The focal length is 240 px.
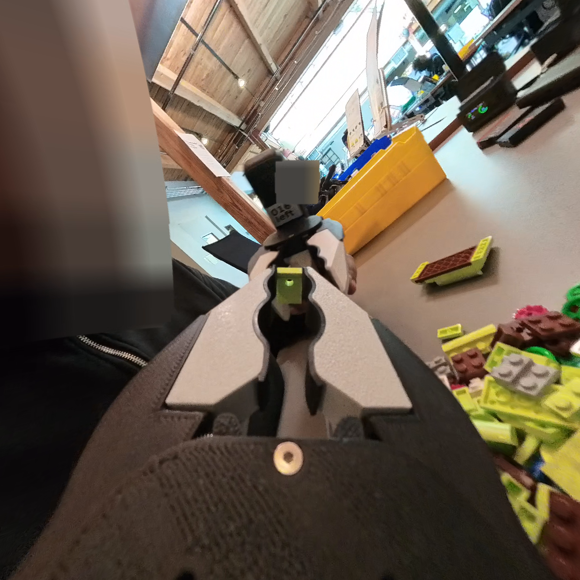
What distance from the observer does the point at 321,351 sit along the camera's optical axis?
7.9 cm

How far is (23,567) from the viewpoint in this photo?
40 millimetres

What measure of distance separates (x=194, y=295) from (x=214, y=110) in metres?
5.051

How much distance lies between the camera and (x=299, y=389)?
0.283 m

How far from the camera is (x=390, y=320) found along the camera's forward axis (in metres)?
0.246

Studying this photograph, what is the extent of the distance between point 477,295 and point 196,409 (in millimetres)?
208

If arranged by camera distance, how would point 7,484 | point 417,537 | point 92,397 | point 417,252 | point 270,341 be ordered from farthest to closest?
point 270,341
point 417,252
point 92,397
point 7,484
point 417,537

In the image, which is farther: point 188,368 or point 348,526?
point 188,368

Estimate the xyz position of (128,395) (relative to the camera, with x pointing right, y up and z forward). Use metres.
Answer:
(-0.043, -0.028, 0.065)

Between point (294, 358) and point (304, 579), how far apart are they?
32.3 centimetres

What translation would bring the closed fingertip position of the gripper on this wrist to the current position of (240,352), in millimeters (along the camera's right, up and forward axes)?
(-16, -35, -74)

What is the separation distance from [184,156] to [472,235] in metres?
2.090

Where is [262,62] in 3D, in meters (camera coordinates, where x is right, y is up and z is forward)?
(-0.521, 4.376, 4.691)

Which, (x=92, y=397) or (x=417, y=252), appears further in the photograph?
(x=417, y=252)

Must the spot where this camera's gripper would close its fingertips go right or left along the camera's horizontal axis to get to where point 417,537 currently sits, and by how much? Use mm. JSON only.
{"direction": "right", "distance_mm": 21}

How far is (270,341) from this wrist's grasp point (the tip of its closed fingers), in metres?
0.300

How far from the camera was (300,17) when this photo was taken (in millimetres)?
4592

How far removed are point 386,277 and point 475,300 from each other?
0.460 feet

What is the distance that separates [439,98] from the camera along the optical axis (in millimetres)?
3551

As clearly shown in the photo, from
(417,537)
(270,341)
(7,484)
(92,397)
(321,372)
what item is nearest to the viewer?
(417,537)

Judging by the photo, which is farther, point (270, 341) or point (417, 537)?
point (270, 341)

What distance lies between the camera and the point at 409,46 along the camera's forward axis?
454.4 cm

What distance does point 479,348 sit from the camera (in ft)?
0.481

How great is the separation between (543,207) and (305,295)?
0.729 ft

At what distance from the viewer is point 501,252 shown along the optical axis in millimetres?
197

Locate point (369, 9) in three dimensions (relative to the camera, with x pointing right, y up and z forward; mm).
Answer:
(1508, 5294, 4593)

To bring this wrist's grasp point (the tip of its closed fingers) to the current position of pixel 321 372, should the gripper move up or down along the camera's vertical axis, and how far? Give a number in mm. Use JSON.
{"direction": "down", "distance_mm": 39}
